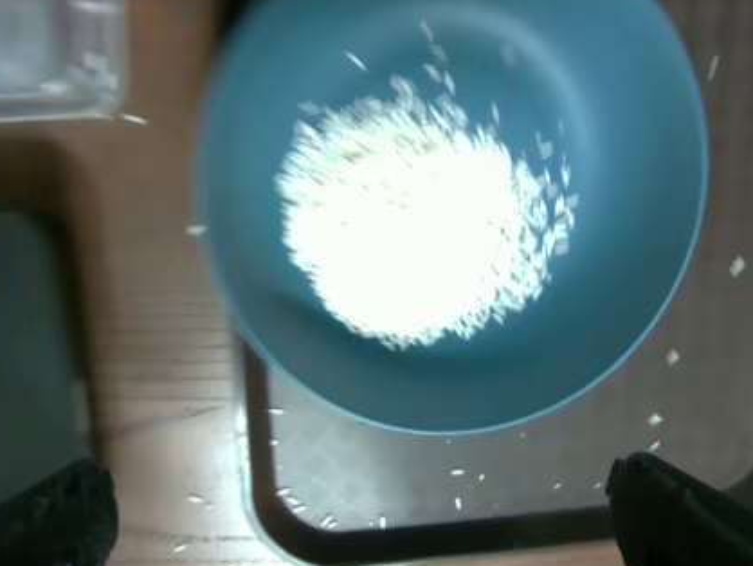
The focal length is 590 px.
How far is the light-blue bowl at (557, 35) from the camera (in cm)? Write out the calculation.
True size ≈ 20.8 cm
Opposite edges: (199, 193), (705, 193)
Size in pixels = 705 − 199 = 506 px
Distance = focal length × true size / size in pixels = 590 × 20.8 / 506 = 24.3 cm
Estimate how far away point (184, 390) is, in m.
0.282
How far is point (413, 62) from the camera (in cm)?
26.0
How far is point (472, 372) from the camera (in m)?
0.275
